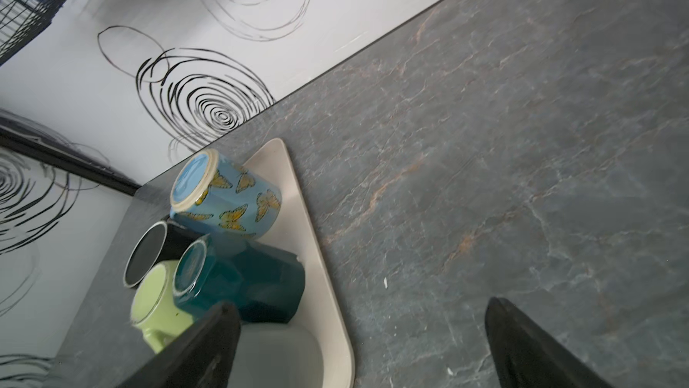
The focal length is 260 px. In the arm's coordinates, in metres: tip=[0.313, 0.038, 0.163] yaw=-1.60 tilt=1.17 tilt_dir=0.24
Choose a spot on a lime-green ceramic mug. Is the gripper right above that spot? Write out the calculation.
Lime-green ceramic mug: pixel (158, 317)
Where the gripper would land: (462, 339)
Error right in the picture ≈ -0.266 m
Error up in the picture ≈ 0.022 m
Picture right, in the arm's axes = (cos(yaw), sin(yaw)) = (cos(-1.60), sin(-1.60)) = (-0.029, -1.000)
Picture up, in the arm's axes = (-sin(yaw), cos(yaw)) = (1.000, -0.029)
Move = error right × picture right + error up × picture up = -0.266 × (-0.029, -1.000) + 0.022 × (1.000, -0.029) = (0.030, 0.265) m
Target = tip + move = (0.313, 0.038) + (0.030, 0.265) = (0.343, 0.303) m
Distance to move = √(0.030² + 0.265²) = 0.267 m
Lined up (within 0.02 m)? 0.267 ≥ 0.02, so no
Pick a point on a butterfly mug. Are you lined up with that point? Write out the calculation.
Butterfly mug: pixel (221, 199)
Where the gripper would land: (462, 339)
Error right in the picture ≈ -0.235 m
Error up in the picture ≈ 0.142 m
Picture right, in the arm's axes = (cos(yaw), sin(yaw)) = (cos(-1.60), sin(-1.60)) = (-0.029, -1.000)
Picture up, in the arm's axes = (-sin(yaw), cos(yaw)) = (1.000, -0.029)
Move = error right × picture right + error up × picture up = -0.235 × (-0.029, -1.000) + 0.142 × (1.000, -0.029) = (0.149, 0.231) m
Target = tip + move = (0.313, 0.038) + (0.149, 0.231) = (0.462, 0.269) m
Distance to move = √(0.149² + 0.231²) = 0.275 m
Lined up (within 0.02 m)? 0.275 ≥ 0.02, so no
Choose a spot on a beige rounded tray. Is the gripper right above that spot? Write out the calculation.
Beige rounded tray: pixel (291, 234)
Where the gripper would land: (462, 339)
Error right in the picture ≈ -0.198 m
Error up in the picture ≈ 0.120 m
Picture right, in the arm's axes = (cos(yaw), sin(yaw)) = (cos(-1.60), sin(-1.60)) = (-0.029, -1.000)
Picture up, in the arm's axes = (-sin(yaw), cos(yaw)) = (1.000, -0.029)
Move = error right × picture right + error up × picture up = -0.198 × (-0.029, -1.000) + 0.120 × (1.000, -0.029) = (0.126, 0.195) m
Target = tip + move = (0.313, 0.038) + (0.126, 0.195) = (0.439, 0.233) m
Distance to move = √(0.126² + 0.195²) = 0.232 m
Lined up (within 0.02 m)? 0.232 ≥ 0.02, so no
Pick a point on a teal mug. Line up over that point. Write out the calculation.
Teal mug: pixel (239, 271)
Where the gripper would land: (462, 339)
Error right in the picture ≈ -0.165 m
Error up in the picture ≈ 0.051 m
Picture right, in the arm's axes = (cos(yaw), sin(yaw)) = (cos(-1.60), sin(-1.60)) = (-0.029, -1.000)
Picture up, in the arm's axes = (-sin(yaw), cos(yaw)) = (1.000, -0.029)
Move = error right × picture right + error up × picture up = -0.165 × (-0.029, -1.000) + 0.051 × (1.000, -0.029) = (0.056, 0.164) m
Target = tip + move = (0.313, 0.038) + (0.056, 0.164) = (0.369, 0.202) m
Distance to move = √(0.056² + 0.164²) = 0.173 m
Lined up already (within 0.02 m)? 0.173 ≥ 0.02, so no
